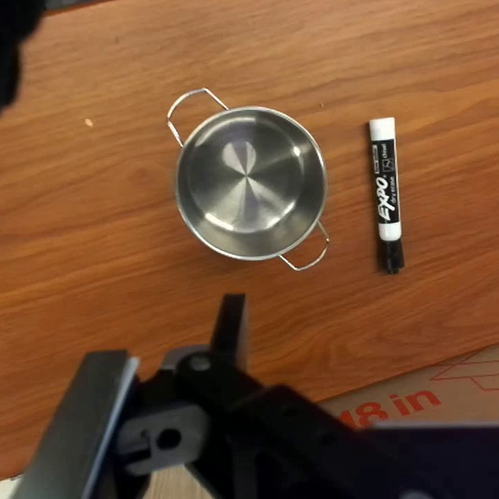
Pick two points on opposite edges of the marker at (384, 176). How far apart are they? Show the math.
Physical size ≈ 12.4 cm
Edges: (380, 117), (391, 274)
Apparent size = √((391 − 380)² + (274 − 117)²) = 157 px
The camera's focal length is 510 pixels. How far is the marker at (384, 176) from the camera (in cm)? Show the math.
Distance = focal length × physical size ÷ apparent size = 510 × 12.4 ÷ 157 = 40.3 cm
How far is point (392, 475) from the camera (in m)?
0.075
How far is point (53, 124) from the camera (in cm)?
36.4
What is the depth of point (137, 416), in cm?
10.2
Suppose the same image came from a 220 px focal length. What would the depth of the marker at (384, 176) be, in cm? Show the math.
Distance = focal length × physical size ÷ apparent size = 220 × 12.4 ÷ 157 = 17.4 cm
